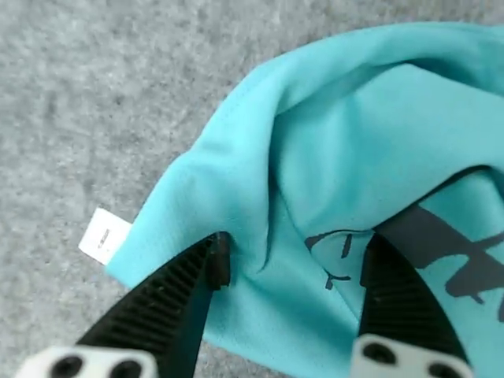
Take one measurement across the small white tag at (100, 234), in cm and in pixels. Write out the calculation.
Actual size ≈ 1.3 cm
Opposite edges: (87, 227), (120, 245)
Size in the image = √((120 − 87)² + (245 − 227)²) = 38 px
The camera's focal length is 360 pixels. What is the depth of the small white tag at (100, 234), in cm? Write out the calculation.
Depth = focal length × actual size ÷ size in the image = 360 × 1.3 ÷ 38 = 12.3 cm
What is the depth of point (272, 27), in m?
0.116
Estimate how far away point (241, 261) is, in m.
0.128
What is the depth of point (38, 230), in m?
0.129
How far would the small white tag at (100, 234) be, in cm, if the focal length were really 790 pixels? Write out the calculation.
Depth = focal length × actual size ÷ size in the image = 790 × 1.3 ÷ 38 = 27.0 cm
